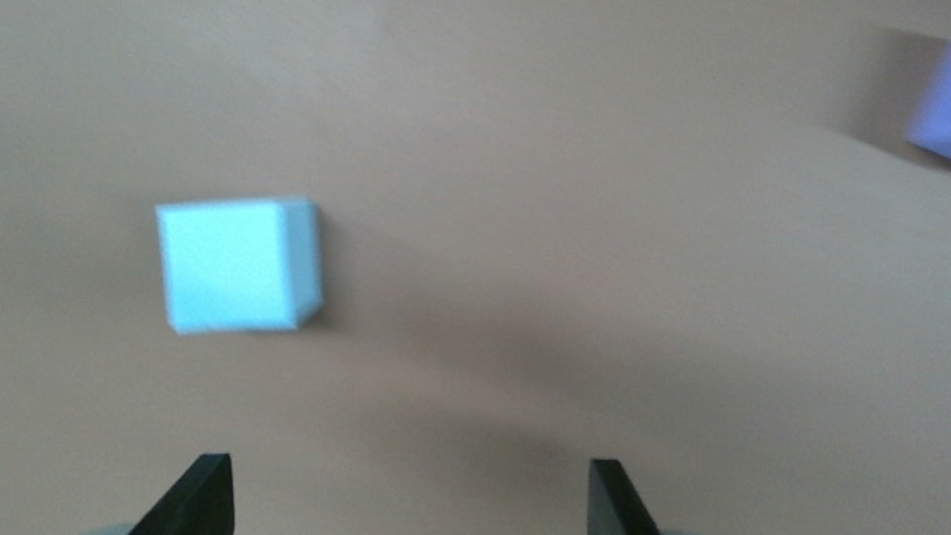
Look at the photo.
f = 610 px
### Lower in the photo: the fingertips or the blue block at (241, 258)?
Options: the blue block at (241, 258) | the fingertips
the fingertips

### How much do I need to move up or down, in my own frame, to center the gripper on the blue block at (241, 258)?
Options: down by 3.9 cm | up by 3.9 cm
up by 3.9 cm

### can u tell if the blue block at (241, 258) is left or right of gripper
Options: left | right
left

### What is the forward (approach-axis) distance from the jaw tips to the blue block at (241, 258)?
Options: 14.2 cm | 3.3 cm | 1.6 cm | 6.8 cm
14.2 cm

